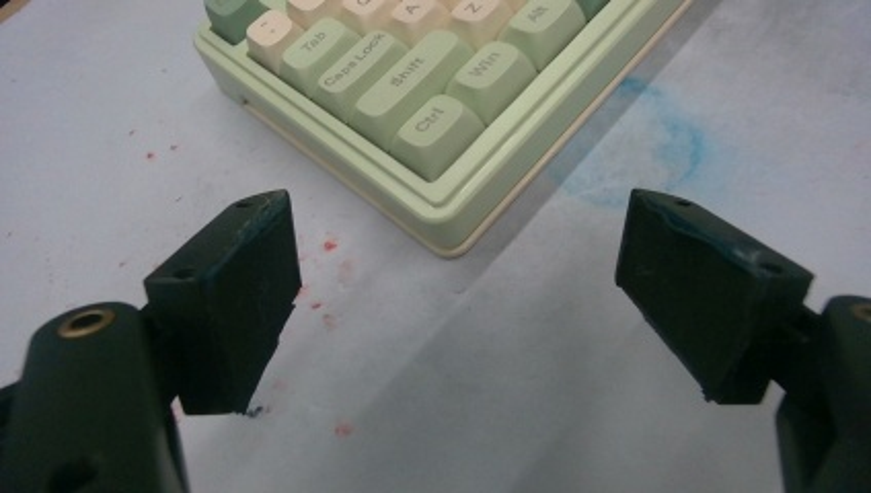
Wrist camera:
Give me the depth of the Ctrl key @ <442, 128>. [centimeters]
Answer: Approx. 11.9 cm
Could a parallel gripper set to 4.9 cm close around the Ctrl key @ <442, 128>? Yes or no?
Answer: Yes
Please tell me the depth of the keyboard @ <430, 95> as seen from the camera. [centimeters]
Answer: Approx. 13.1 cm
